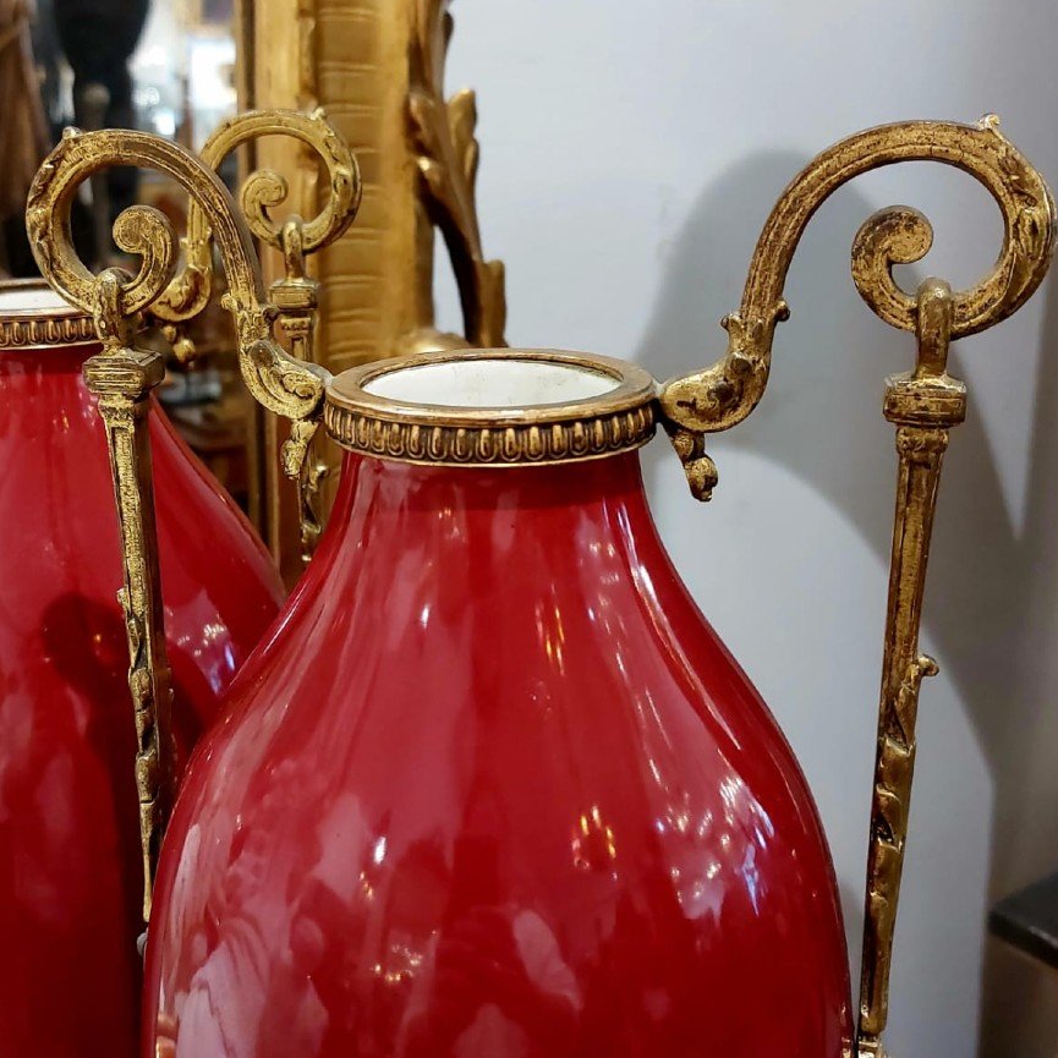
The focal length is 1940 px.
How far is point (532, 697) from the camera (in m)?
0.498
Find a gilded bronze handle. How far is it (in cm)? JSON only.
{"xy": [137, 382], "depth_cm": 53.8}
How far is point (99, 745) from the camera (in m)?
0.603
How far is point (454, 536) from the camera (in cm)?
50.8
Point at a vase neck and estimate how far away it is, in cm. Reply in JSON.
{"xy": [489, 508], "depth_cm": 50.5}
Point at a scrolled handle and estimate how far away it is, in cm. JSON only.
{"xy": [867, 262], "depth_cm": 50.2}
